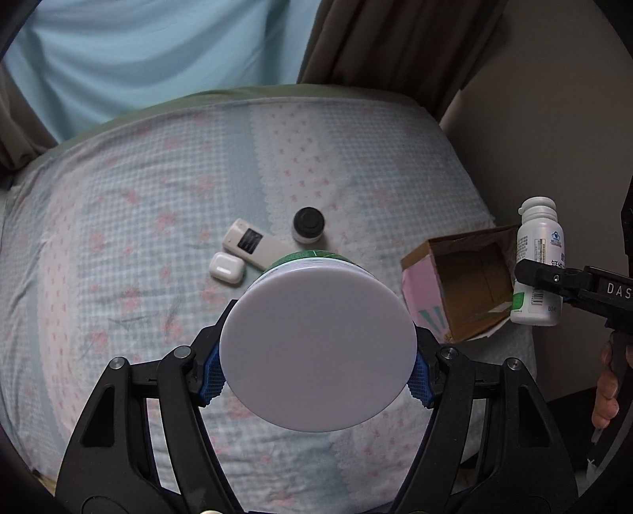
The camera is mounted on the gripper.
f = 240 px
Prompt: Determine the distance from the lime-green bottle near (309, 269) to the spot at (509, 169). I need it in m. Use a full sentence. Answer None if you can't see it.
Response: None

Prompt: Point to a white remote. Answer None if you can't see it.
Response: (253, 243)

Prompt: Find the round white lid. Give the pixel, then the depth in m. Answer None if you can't see it.
Response: (317, 348), 0.071 metres

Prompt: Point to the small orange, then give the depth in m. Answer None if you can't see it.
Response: None

Prompt: What is the depth value of the white earbud case? I need it in m. Use a full sentence. Answer None if you can't see it.
Response: From where the picture was taken, the white earbud case is about 0.349 metres away.

Prompt: Estimate the depth separation of the spot at (507, 154) relative to the checked sheet near (118, 257). I need it in m. Use a full sentence. Answer None if you can't see it.
Response: The depth gap between the checked sheet near (118, 257) and the farther spot at (507, 154) is 0.223 metres.

